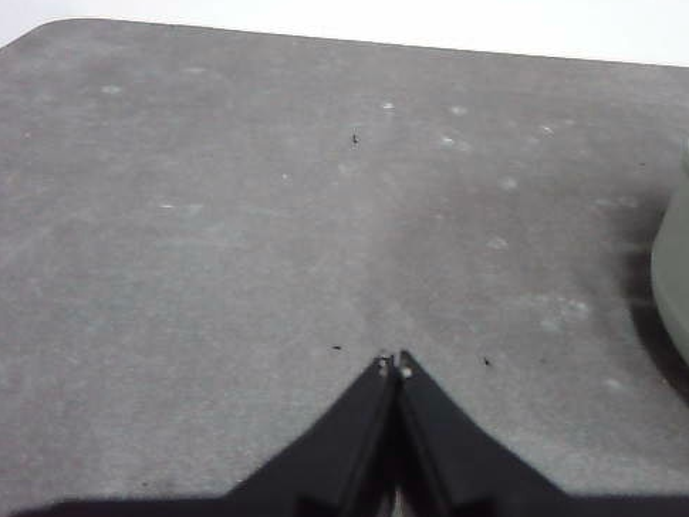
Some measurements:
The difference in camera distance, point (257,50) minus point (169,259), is 324 mm.
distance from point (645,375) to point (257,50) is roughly 531 mm
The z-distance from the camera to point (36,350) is 304 mm.
